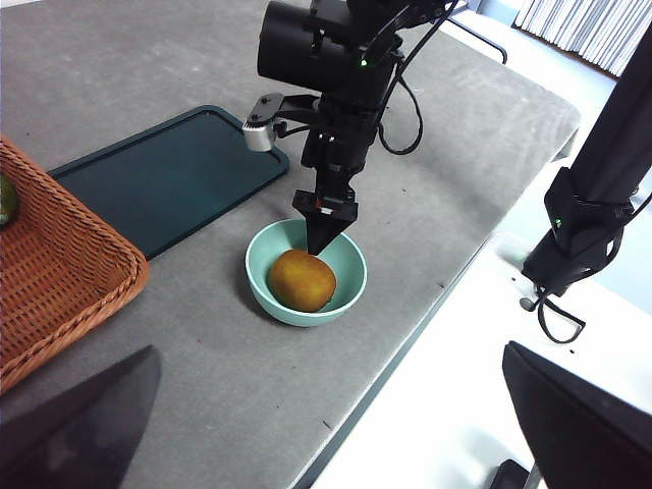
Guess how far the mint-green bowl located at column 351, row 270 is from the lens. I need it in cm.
That's 49.4 cm.
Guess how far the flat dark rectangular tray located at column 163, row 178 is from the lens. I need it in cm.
That's 55.5 cm.
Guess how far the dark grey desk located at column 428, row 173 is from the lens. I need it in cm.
That's 68.3 cm.
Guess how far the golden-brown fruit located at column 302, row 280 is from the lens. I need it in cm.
That's 46.1 cm.
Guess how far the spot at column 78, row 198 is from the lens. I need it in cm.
That's 50.9 cm.
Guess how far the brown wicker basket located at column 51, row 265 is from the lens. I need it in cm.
That's 44.1 cm.
